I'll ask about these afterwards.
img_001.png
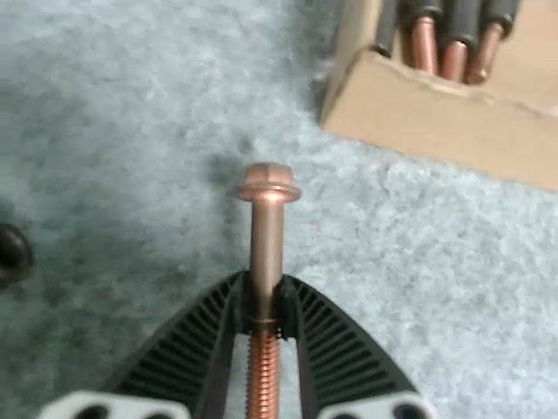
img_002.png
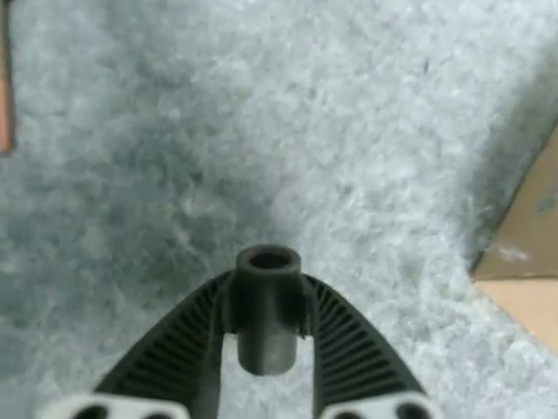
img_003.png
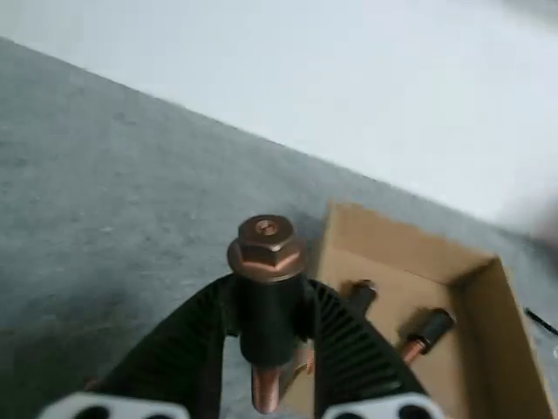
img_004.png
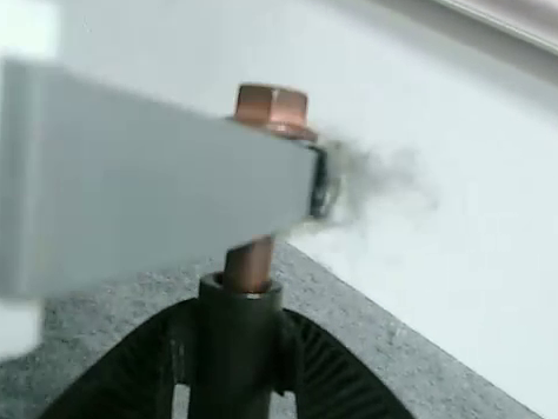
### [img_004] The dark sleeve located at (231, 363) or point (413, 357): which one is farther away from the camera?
Point (413, 357) is further.

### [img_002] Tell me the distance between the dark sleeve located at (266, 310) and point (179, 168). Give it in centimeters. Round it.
I'd say 7 cm.

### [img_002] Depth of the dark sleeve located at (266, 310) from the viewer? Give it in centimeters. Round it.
11 cm from the camera.

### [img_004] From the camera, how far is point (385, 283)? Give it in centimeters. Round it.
46 cm.

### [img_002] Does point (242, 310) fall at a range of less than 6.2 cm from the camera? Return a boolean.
false

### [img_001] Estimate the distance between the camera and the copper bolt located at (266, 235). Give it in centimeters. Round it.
The depth is 12 cm.

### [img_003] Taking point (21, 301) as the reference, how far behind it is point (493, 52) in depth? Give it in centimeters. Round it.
My estimate is 12 cm.

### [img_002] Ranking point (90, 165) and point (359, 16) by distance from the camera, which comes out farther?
My answer is point (359, 16).

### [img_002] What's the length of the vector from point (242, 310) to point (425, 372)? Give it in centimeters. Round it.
Approximately 9 cm.

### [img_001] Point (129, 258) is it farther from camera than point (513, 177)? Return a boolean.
false

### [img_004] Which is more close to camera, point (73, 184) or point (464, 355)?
Point (73, 184) is nearer the lens.

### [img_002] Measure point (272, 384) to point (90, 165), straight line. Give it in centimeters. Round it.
Best guess: 11 cm.

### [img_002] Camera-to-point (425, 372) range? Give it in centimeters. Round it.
About 16 cm from the camera.

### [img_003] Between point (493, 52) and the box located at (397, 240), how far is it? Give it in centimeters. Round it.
About 19 cm.

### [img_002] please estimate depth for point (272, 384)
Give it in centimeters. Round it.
The camera is 15 cm from point (272, 384).

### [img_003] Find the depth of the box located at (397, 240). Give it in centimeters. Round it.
The box located at (397, 240) sits about 32 cm away.

